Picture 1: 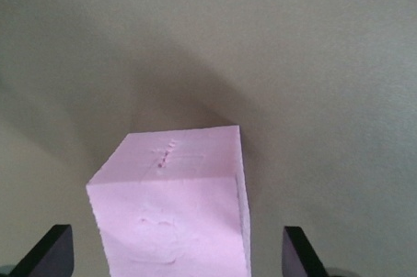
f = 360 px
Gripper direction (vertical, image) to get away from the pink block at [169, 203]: down.
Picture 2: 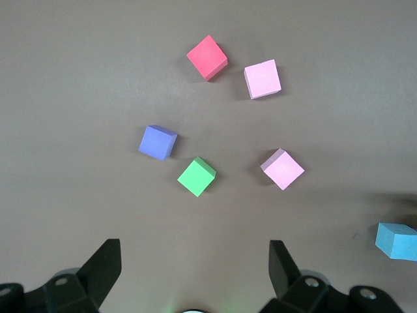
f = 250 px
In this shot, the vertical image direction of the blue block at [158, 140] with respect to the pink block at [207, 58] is down.
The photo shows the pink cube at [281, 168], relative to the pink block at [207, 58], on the right.
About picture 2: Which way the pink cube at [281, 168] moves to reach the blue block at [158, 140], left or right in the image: left.
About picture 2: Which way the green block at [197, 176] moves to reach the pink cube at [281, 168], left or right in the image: right.
